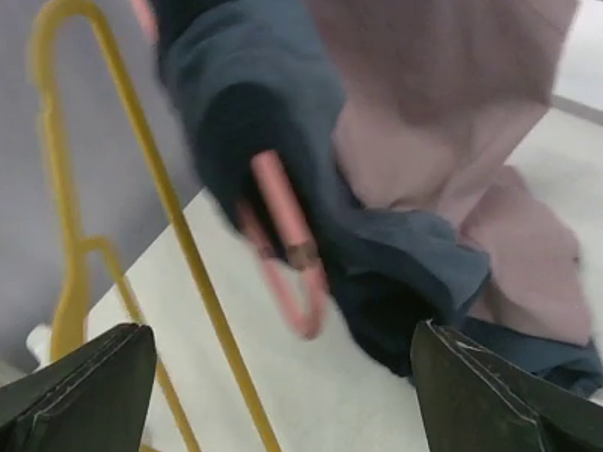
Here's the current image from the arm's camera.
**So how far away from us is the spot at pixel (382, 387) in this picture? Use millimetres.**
481mm

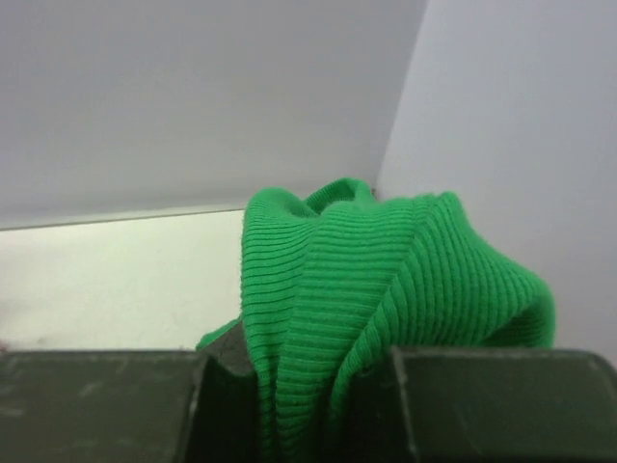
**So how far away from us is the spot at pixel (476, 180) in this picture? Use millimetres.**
515mm

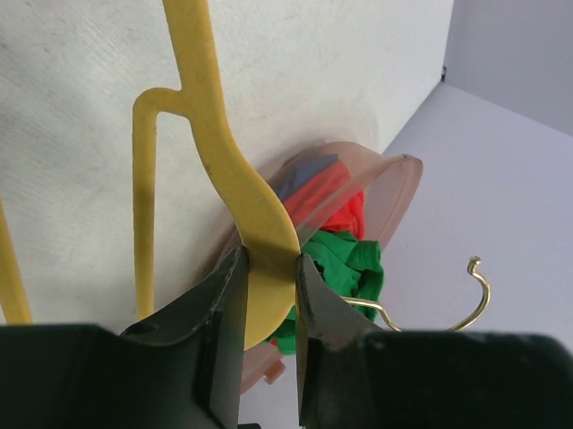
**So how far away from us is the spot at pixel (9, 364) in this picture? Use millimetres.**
31mm

